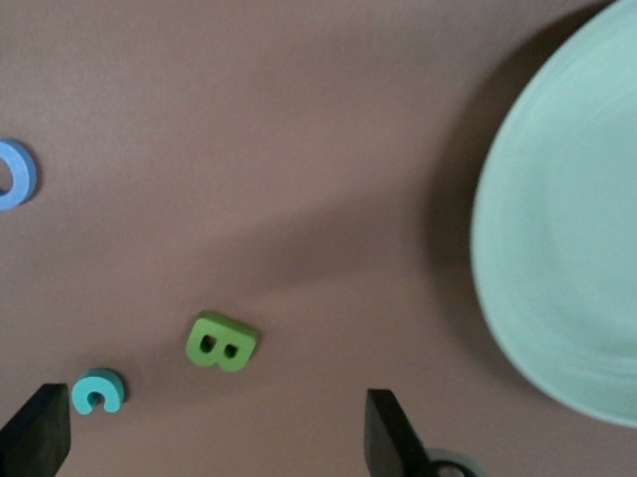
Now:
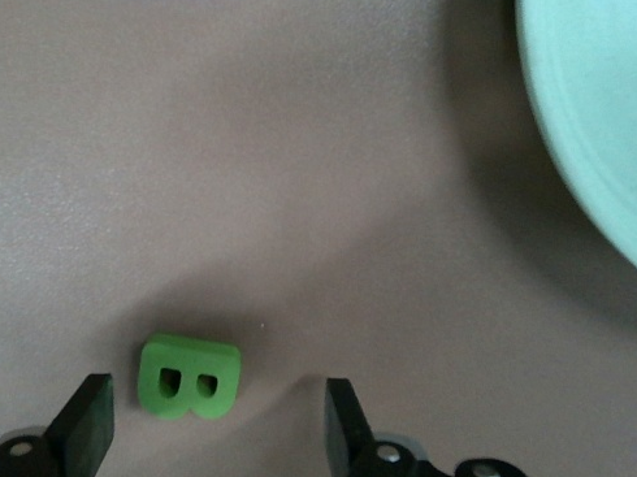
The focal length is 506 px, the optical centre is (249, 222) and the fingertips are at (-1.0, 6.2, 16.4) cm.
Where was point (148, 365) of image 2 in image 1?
[197, 332]
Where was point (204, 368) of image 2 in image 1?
[232, 341]
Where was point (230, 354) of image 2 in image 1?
[251, 335]
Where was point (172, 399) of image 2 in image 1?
[206, 354]
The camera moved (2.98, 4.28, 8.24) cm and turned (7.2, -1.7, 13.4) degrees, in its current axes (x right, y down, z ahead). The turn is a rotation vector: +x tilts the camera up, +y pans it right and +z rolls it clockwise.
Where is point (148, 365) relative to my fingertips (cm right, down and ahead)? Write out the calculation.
In image 1: (197, 332)
Lens distortion: small
Without the rotation = (197, 332) rotated by (-7.2, 1.7, -13.4) degrees = (246, 408)
Shift in x = 246 - 148 = 98 px
Pixels from centre = 246 - 249 = -3 px
Depth = (focal length * move right - pixels from centre * move ahead) / shift = (506 * 2.98 - (-3) * 8.24) / 98 = (1507.88 - (-24.72)) / 98 = 1532.6 / 98 = 15.6 cm
Right of the camera = (x - centre x) * depth / focal length = (148 - 249) * 15.6 / 506 = -3.1 cm
Down from the camera = (y - centre y) * depth / focal length = (365 - 222) * 15.6 / 506 = 4.4 cm
Offset = (right, down, depth) - fingertips = (-3.1, 4.4, 15.6) - (-1.0, 6.2, 16.4) = (-2.1, -1.8, -0.8) cm
Is that point where the fingertips would close? no
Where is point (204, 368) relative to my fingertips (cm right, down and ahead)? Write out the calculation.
In image 1: (232, 341)
Lens distortion: small
Without the rotation = (232, 341) rotated by (-7.2, 1.7, -13.4) degrees = (283, 409)
Shift in x = 283 - 204 = 79 px
Pixels from centre = 283 - 249 = 34 px
Depth = (focal length * move right - pixels from centre * move ahead) / shift = (506 * 2.98 - 34 * 8.24) / 79 = (1507.88 - 280.16) / 79 = 1227.72 / 79 = 15.5 cm
Right of the camera = (x - centre x) * depth / focal length = (204 - 249) * 15.5 / 506 = -1.4 cm
Down from the camera = (y - centre y) * depth / focal length = (368 - 222) * 15.5 / 506 = 4.5 cm
Offset = (right, down, depth) - fingertips = (-1.4, 4.5, 15.5) - (-1.0, 6.2, 16.4) = (-0.4, -1.7, -0.9) cm
Is that point where the fingertips would close? maybe
